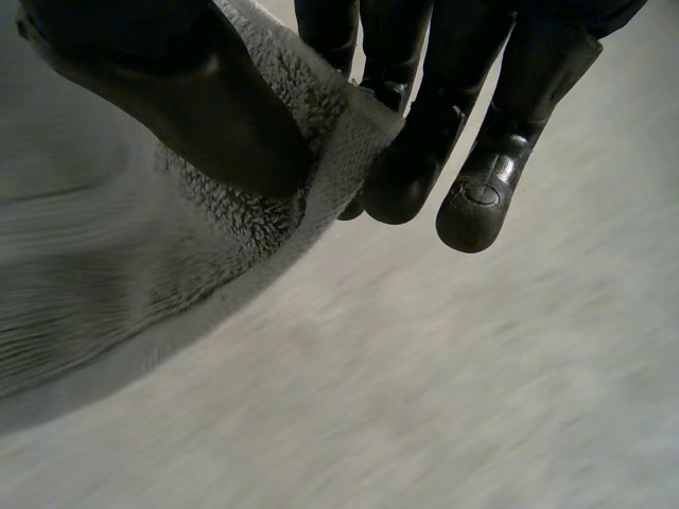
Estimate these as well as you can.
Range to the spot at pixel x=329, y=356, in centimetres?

59.9 cm, roughly.

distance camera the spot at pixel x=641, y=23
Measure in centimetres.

The camera is 90.3 cm from the spot at pixel x=641, y=23.

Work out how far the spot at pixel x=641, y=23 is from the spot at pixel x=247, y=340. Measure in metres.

The distance is about 1.053 m.

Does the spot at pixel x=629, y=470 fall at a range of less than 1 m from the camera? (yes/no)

Yes

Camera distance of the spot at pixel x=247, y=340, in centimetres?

The spot at pixel x=247, y=340 sits about 58.3 cm away.

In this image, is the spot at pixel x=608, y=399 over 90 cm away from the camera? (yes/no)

No

